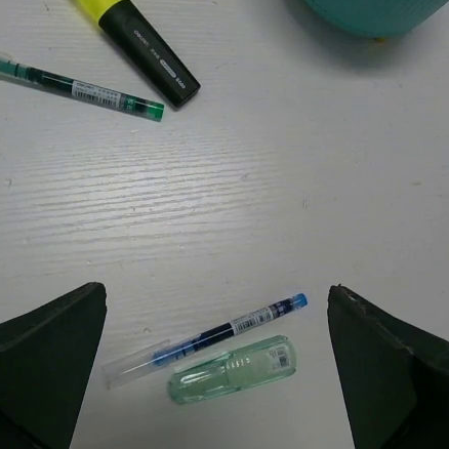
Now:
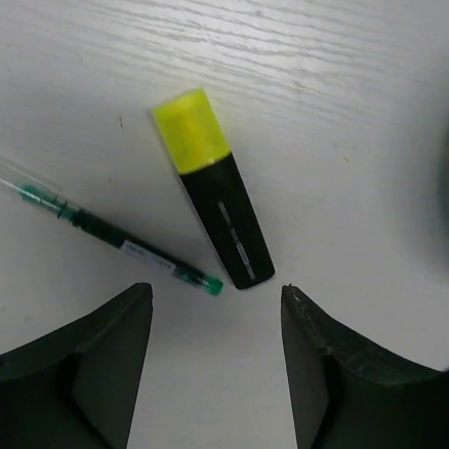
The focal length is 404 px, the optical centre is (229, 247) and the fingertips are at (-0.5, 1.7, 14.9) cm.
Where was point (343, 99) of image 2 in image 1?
out of view
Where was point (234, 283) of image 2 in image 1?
[171, 99]
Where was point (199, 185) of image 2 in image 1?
[115, 21]
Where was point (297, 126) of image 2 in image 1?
out of view
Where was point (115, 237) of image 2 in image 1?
[65, 84]
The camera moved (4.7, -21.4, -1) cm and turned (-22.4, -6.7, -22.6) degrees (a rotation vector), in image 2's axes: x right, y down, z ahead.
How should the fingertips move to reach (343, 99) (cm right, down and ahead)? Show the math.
Same point in image 1: out of view, so can't triangulate
Depth by eye ≈ 20.2 cm
Right of the camera = (x - centre x) * depth / focal length = (343 - 229) * 20.2 / 404 = 5.7 cm
Down from the camera = (y - centre y) * depth / focal length = (99 - 247) * 20.2 / 404 = -7.4 cm
From the fingertips = (right, down, depth) - fingertips = (5.7, -7.4, 20.2) - (-0.5, 1.7, 14.9) = (6.2, -9.1, 5.3) cm
Between the fingers? no
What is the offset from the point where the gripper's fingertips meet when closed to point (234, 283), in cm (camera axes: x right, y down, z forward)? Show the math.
Same point in image 1: (171, 99)
Lens distortion: small
Without the rotation = (171, 99) rotated by (22.4, 6.7, 22.6) degrees = (324, -124)
Disparity in y = -124 - 283 = -407 px
Pixels from centre = -124 - 247 = -371 px
Depth = (focal length * move down - pixels from centre * move ahead) / disparity = (404 * (-21.4) - (-371) * (-1)) / (-407) = (-8645.6 - 371) / (-407) = -9016.6 / (-407) = 22.2 cm
Right of the camera = (x - centre x) * depth / focal length = (234 - 229) * 22.2 / 404 = 0.3 cm
Down from the camera = (y - centre y) * depth / focal length = (283 - 247) * 22.2 / 404 = 2.0 cm
From the fingertips = (right, down, depth) - fingertips = (0.3, 2.0, 22.2) - (-0.5, 1.7, 14.9) = (0.8, 0.3, 7.3) cm
Between the fingers? no
